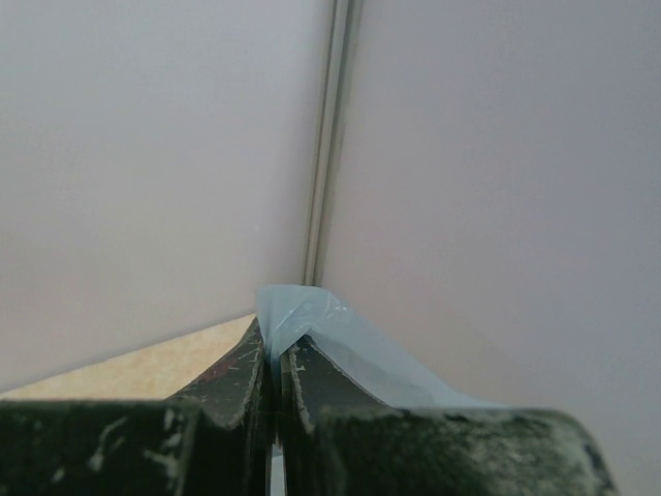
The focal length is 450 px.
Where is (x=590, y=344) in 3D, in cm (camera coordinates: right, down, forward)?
(22.7, 8.5, 41.0)

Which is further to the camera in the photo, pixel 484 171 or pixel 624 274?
pixel 484 171

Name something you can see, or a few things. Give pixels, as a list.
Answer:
- pale-blue trash bag [337, 331]

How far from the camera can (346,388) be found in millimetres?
81

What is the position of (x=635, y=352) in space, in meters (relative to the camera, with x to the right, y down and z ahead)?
(0.244, 0.084, 0.379)

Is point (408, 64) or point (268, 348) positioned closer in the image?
point (268, 348)

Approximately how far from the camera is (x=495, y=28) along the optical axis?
0.420 metres

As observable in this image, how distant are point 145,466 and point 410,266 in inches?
23.45

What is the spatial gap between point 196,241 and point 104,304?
182 mm

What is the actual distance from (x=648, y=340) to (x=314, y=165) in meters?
0.501

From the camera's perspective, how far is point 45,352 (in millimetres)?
693

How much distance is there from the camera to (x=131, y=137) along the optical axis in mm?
551

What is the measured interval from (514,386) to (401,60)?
0.391 metres

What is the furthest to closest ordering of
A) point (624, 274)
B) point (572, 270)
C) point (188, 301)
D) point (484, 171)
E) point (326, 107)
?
point (188, 301) > point (326, 107) > point (484, 171) > point (572, 270) > point (624, 274)

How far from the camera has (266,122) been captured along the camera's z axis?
0.639m

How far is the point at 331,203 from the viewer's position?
0.761 meters

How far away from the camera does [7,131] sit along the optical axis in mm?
473

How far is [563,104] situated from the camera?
386 millimetres
